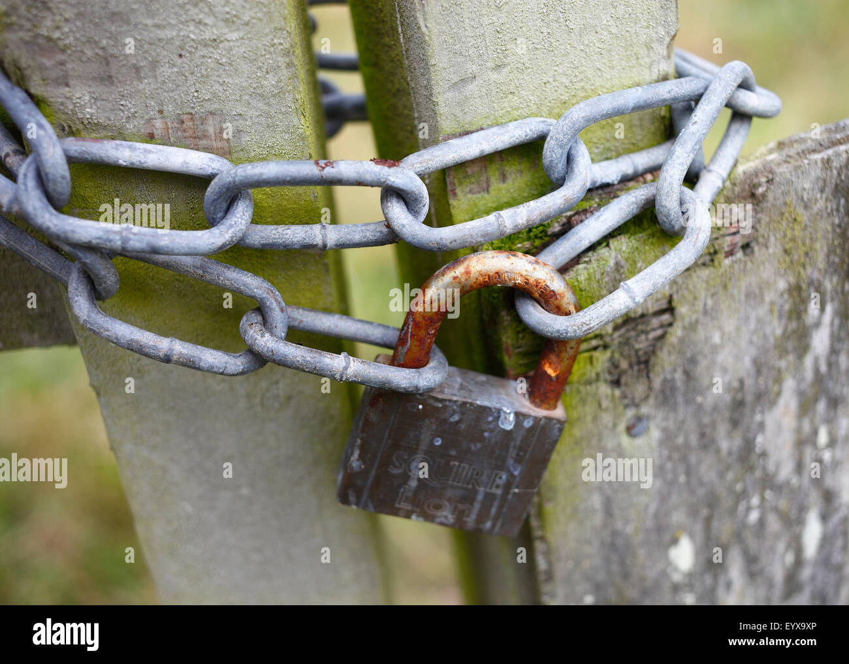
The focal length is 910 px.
> Looking at the picture, what's the actual width of the padlock @ (462,416)? Tell me briefly.
Around 5.1 cm across.
> Could you estimate how far the padlock @ (462,416) is from the camera? Tell me briefly.
23.5 cm from the camera.
> real length of the padlock @ (462,416)? Tell me briefly.
Estimated 7.5 cm.
